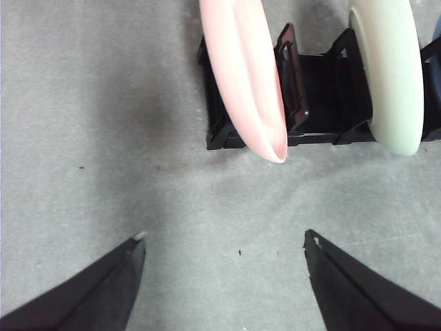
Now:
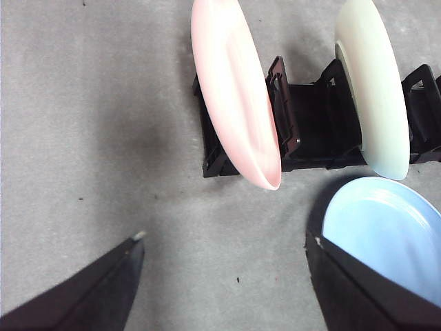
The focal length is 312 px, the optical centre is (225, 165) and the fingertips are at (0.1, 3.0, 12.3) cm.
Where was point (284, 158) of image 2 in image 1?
[290, 132]
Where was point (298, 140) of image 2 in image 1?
[306, 112]
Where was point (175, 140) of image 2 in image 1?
[178, 110]
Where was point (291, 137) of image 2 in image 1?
[298, 109]
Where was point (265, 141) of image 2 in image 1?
[272, 113]
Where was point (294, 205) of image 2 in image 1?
[299, 180]
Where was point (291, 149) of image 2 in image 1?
[298, 122]
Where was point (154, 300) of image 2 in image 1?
[155, 270]
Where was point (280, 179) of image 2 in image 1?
[285, 152]
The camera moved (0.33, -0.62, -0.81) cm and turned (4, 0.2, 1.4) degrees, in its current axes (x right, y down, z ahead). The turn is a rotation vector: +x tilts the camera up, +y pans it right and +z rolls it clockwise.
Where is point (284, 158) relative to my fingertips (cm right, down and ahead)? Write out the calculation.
In image 1: (290, 132)
Lens distortion: small
Corrected for the turn = (290, 132) rotated by (-4, -0.2, -1.4) degrees = (288, 152)
Shift in y = 152 - 158 = -6 px, too small to triangulate
Depth by eye ≈ 35.6 cm
Right of the camera = (x - centre x) · depth / focal length = (284 - 225) · 35.6 / 312 = 6.7 cm
Down from the camera = (y - centre y) · depth / focal length = (158 - 165) · 35.6 / 312 = -0.8 cm
From the fingertips = (right, down, depth) - fingertips = (6.7, -0.8, 35.6) - (0.1, 3.0, 12.3) = (6.6, -3.8, 23.3) cm
Between the fingers? no
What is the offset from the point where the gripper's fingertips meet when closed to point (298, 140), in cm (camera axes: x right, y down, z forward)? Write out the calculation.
In image 1: (306, 112)
Lens distortion: small
Corrected for the turn = (306, 112) rotated by (-4, -0.2, -1.4) degrees = (303, 132)
Shift in y = 132 - 140 = -8 px, too small to triangulate
Depth by eye ≈ 31.4 cm
Right of the camera = (x - centre x) · depth / focal length = (298 - 225) · 31.4 / 312 = 7.3 cm
Down from the camera = (y - centre y) · depth / focal length = (140 - 165) · 31.4 / 312 = -2.5 cm
From the fingertips = (right, down, depth) - fingertips = (7.3, -2.5, 31.4) - (0.1, 3.0, 12.3) = (7.2, -5.5, 19.1) cm
Between the fingers? no
